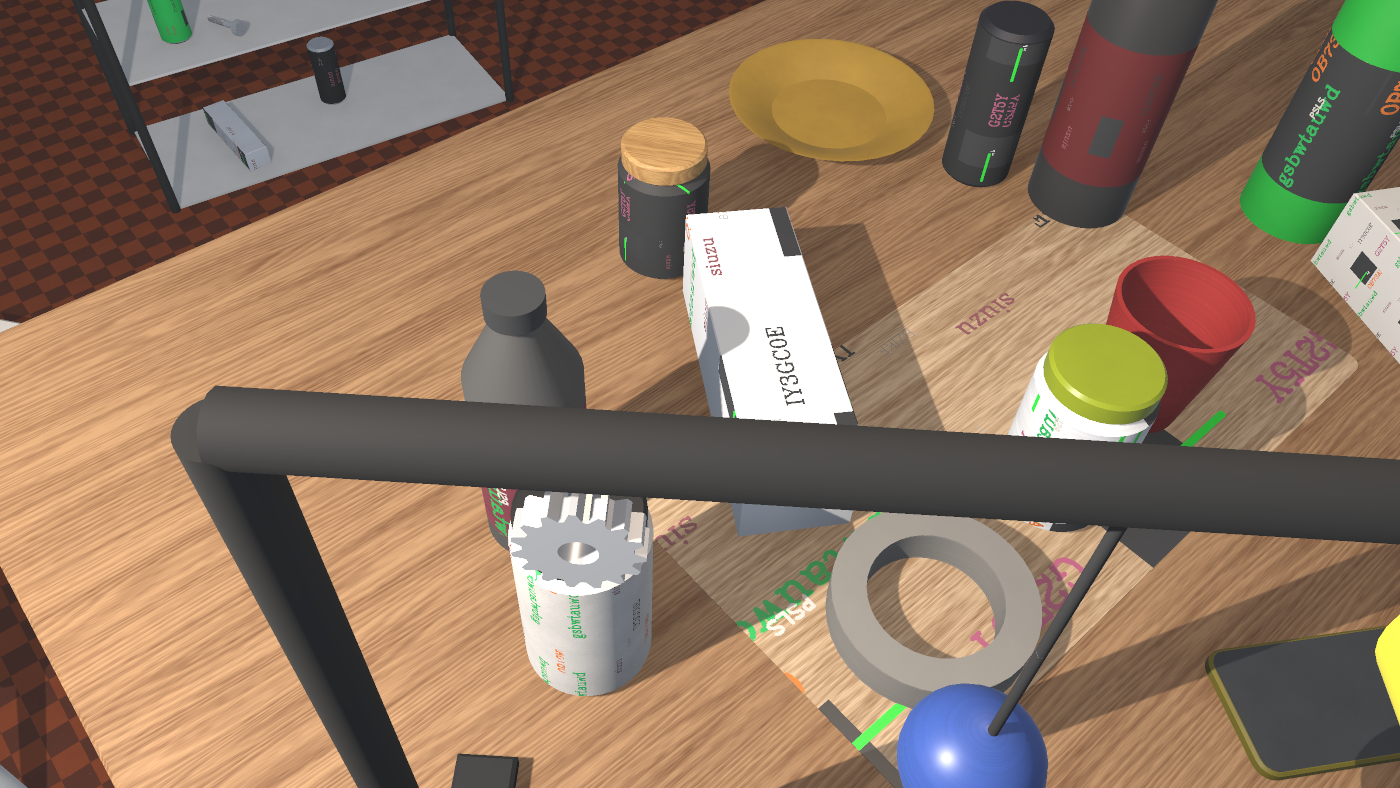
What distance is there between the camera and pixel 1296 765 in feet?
1.837

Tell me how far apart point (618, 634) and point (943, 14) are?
73.1 cm

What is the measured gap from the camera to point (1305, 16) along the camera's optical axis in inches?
41.16

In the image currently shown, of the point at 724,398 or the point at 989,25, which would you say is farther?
the point at 989,25

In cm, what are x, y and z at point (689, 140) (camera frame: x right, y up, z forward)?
(-0.7, 16.7, 72.0)

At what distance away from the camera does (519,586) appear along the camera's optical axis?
20.24 inches

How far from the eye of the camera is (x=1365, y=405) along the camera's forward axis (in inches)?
28.76

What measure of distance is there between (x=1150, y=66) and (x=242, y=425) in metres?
0.684

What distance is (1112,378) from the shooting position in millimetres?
577

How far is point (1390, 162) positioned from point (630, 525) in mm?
922

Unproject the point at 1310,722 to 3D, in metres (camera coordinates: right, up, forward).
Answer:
(0.321, -0.173, 0.575)

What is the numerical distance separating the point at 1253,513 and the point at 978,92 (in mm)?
649

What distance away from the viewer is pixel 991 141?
2.695 ft

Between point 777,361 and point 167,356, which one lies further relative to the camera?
point 167,356

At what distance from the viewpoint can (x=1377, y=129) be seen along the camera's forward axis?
752mm

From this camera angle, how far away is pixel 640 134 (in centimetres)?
72.2
